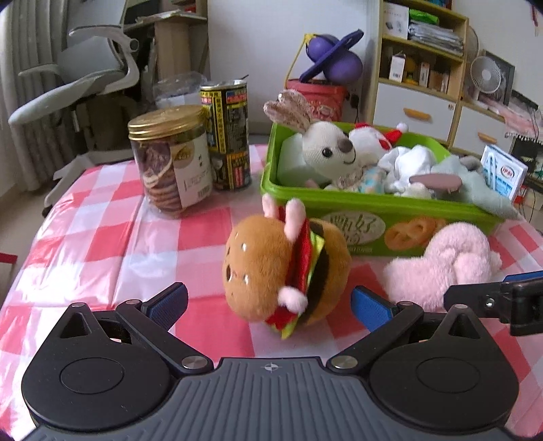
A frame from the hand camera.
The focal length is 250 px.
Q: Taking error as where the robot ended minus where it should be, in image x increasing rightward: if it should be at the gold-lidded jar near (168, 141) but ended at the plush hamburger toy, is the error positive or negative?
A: Positive.
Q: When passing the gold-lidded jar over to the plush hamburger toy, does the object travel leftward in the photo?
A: No.
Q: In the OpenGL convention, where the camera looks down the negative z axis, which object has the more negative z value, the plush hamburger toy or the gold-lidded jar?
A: The gold-lidded jar.
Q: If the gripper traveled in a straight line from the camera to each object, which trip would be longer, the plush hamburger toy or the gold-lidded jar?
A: The gold-lidded jar.
